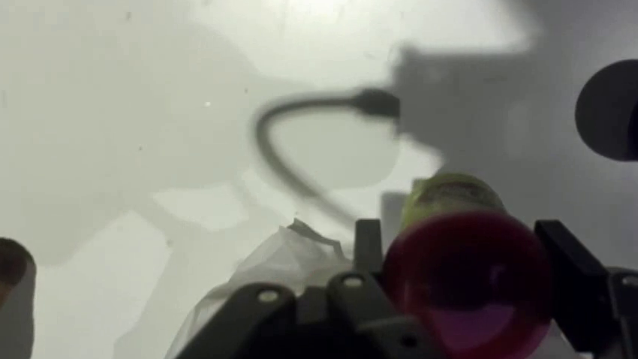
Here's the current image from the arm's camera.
What's the camera depth reading for the point at 437,151?
1: 42.3 cm
2: 26.7 cm
2
What's the camera depth reading for the point at 433,170?
1: 27.0 cm
2: 44.2 cm
1
What's the camera depth reading for the point at 310,327?
1: 23.6 cm
2: 16.6 cm
3: 33.5 cm
4: 11.7 cm
4
What's the camera depth reading for the point at 1,170?
1: 30.7 cm
2: 19.9 cm
1
What's the camera depth reading for the point at 343,23?
1: 39.3 cm
2: 25.7 cm
2
What's the camera depth reading for the point at 221,1?
1: 26.3 cm
2: 7.8 cm
3: 17.6 cm
4: 11.7 cm
1
How long would a straight line from the point at 433,170 to the point at 432,27 be?
1: 1.5 cm
2: 3.2 cm
3: 6.9 cm
3
How far is the point at 432,27 from me, looking through this camera?
1: 25.1 cm
2: 47.9 cm
1
